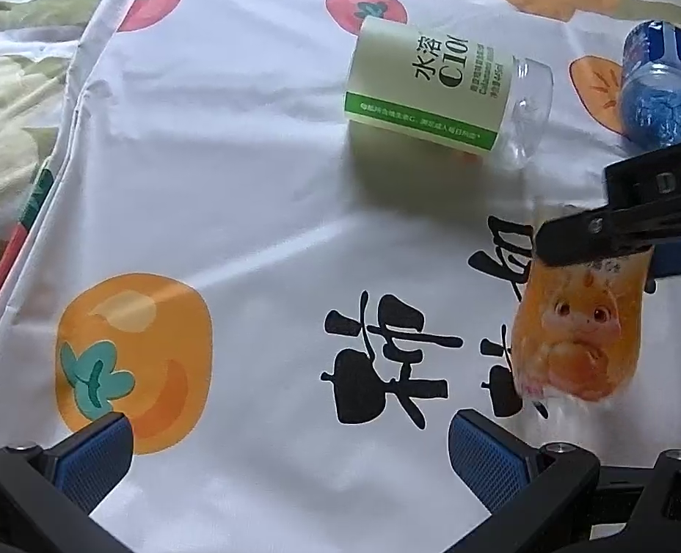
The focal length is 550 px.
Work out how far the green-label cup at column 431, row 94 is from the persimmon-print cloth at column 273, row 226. 106 mm
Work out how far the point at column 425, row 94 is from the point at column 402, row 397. 150 mm
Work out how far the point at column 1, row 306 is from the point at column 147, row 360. 73 mm
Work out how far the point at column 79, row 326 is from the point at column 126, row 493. 85 mm
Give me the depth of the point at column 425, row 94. 267 mm
